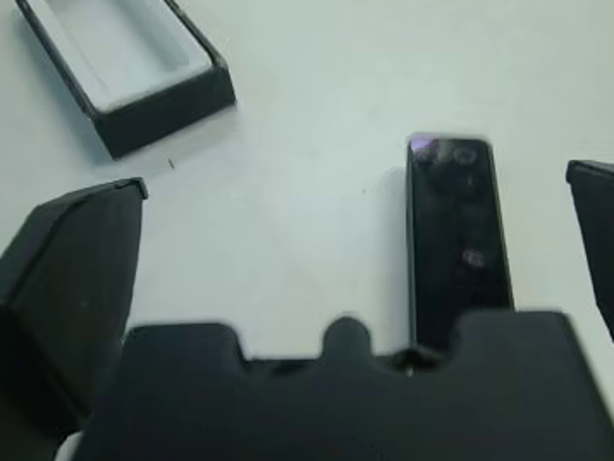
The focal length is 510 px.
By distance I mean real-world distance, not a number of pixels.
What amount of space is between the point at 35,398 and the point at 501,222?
0.119 m

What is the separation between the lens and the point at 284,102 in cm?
19.9

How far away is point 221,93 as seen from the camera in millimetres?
190

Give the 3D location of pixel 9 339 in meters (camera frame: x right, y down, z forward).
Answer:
(-0.042, 0.015, 0.078)

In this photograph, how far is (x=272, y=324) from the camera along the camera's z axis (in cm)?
15.2

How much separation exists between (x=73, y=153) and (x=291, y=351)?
4.33 inches

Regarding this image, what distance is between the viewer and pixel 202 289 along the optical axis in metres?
0.160

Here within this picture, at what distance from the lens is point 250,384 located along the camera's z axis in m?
0.056

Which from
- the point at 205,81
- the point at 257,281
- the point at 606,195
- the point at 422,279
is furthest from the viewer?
the point at 205,81

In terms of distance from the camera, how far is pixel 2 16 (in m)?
0.237

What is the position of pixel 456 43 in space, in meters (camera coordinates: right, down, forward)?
(0.064, -0.080, 0.210)

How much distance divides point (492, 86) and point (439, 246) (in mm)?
89

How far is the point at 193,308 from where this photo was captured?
6.17 inches

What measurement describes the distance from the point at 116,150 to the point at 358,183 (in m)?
0.085

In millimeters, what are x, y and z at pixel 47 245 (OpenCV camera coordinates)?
(-41, 2, 86)

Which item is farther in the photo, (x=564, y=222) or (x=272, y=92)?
(x=272, y=92)

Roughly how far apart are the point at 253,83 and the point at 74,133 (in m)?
0.069

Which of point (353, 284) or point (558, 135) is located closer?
point (353, 284)

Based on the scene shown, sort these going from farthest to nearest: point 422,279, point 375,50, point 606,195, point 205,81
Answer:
1. point 375,50
2. point 205,81
3. point 422,279
4. point 606,195

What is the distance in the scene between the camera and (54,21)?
0.198 m

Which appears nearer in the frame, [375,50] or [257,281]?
[257,281]

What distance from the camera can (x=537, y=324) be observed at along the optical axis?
58 mm

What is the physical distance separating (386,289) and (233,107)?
3.73 inches
